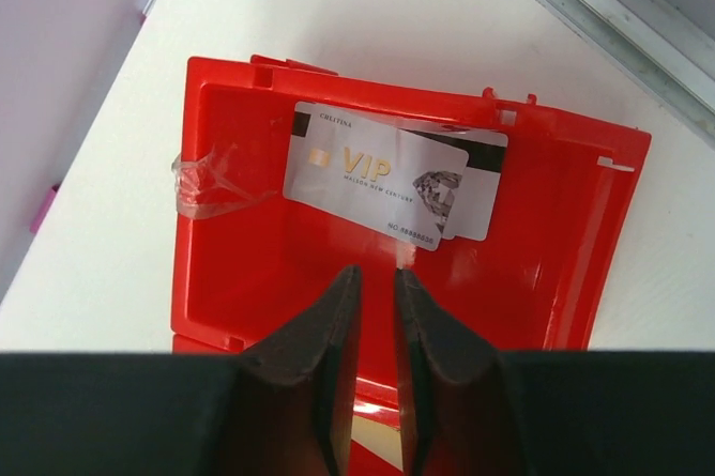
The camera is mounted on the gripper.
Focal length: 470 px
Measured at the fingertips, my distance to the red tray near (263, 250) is 0.116 metres.
